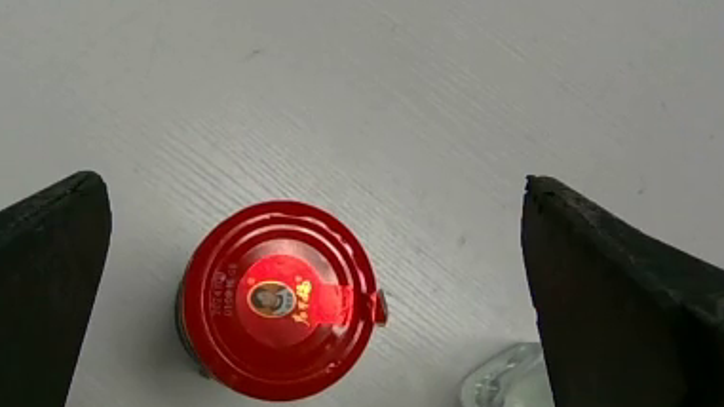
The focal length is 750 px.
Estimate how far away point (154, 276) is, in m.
0.368
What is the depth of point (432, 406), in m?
0.382
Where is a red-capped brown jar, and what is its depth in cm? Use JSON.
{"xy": [280, 307], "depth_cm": 24.6}
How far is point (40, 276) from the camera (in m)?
0.117
